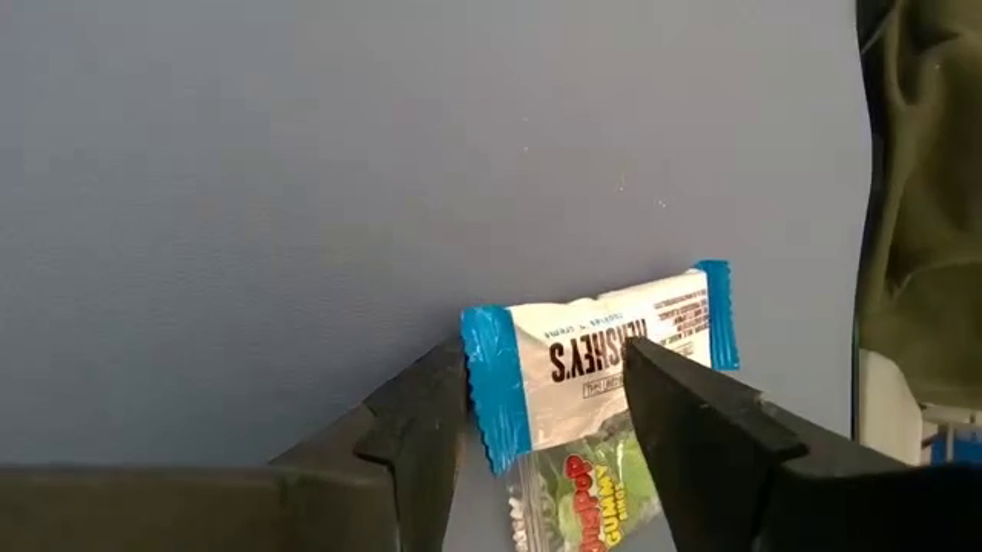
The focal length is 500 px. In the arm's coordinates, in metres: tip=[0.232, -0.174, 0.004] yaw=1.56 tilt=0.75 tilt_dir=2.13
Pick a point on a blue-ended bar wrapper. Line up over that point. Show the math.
Blue-ended bar wrapper: at (603, 361)
Spot straight below the gripper: (541, 367)
Error right in the image: about 0.013 m
Error up in the image: about 0.001 m
Image right, in the arm's axes = (cos(yaw), sin(yaw)) = (cos(1.56), sin(1.56)) = (0.011, 1.000)
Image up, in the arm's axes = (-sin(yaw), cos(yaw)) = (-1.000, 0.011)
Move = error right * image right + error up * image up = 0.013 * (0.011, 1.000) + 0.001 * (-1.000, 0.011) = (-0.001, 0.013) m
Goal = tip + move = (0.232, -0.174) + (-0.001, 0.013) = (0.231, -0.161) m
Length of the move = sqrt((-0.001)^2 + 0.013^2) = 0.013 m
Lined up before moving (within 0.02 m)? 0.013 < 0.02, so yes
